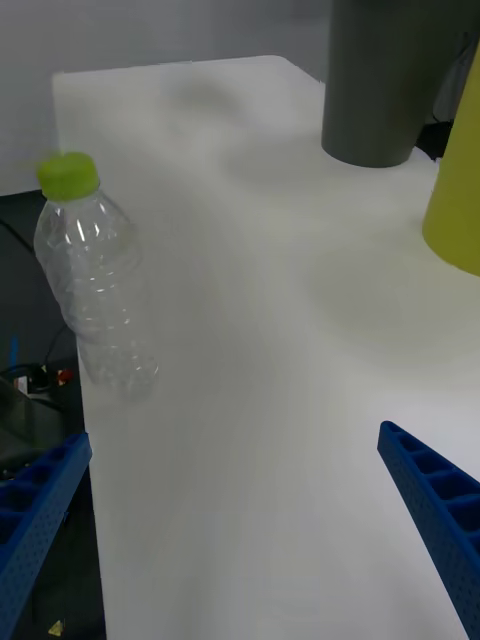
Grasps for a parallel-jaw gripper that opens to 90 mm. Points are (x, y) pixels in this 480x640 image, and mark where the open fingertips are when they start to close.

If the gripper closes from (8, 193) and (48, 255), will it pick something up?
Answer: No

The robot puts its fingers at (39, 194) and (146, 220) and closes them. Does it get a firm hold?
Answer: Yes

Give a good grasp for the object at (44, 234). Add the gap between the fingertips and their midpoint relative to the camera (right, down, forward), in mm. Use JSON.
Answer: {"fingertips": [[28, 238], [133, 200]], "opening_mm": 66, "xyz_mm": [-90, -62, 232]}

